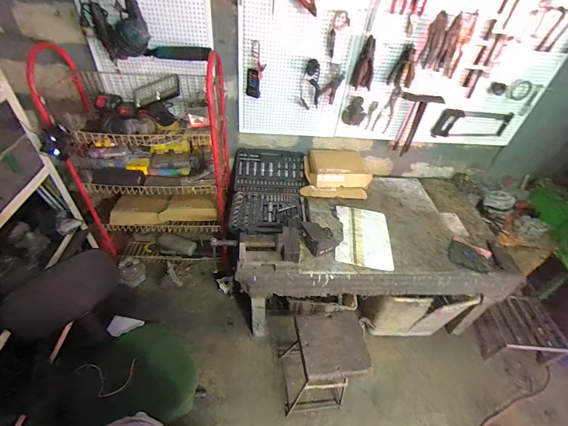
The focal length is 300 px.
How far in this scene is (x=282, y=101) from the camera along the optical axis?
4.746 ft

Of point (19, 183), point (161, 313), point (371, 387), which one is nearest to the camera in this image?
point (19, 183)

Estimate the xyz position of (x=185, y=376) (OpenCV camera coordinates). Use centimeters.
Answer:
(-36.7, 61.1, 111.2)

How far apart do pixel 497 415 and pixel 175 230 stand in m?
1.80

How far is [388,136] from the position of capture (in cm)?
157.8

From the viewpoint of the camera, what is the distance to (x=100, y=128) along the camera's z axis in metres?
1.17

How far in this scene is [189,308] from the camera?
1.64m

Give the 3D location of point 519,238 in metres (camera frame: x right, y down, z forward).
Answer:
(1.312, 0.140, 1.658)

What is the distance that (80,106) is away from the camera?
1193mm

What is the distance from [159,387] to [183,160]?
969mm

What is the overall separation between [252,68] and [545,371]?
2.14m

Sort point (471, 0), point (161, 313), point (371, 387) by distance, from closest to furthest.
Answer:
1. point (471, 0)
2. point (371, 387)
3. point (161, 313)

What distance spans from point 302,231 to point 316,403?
792 mm

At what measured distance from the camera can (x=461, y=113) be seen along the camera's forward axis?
1496 millimetres

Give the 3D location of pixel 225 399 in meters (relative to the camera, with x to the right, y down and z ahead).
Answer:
(-0.260, 0.829, 1.326)

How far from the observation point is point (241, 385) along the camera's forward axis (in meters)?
1.36

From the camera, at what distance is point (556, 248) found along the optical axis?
1.66 meters

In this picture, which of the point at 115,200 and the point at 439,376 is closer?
the point at 115,200

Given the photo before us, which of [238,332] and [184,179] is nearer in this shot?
[184,179]

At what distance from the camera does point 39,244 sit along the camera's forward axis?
117.7cm

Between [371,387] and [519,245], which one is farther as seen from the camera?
[519,245]

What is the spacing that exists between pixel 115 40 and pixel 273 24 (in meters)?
0.59

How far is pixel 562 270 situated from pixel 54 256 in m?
2.55
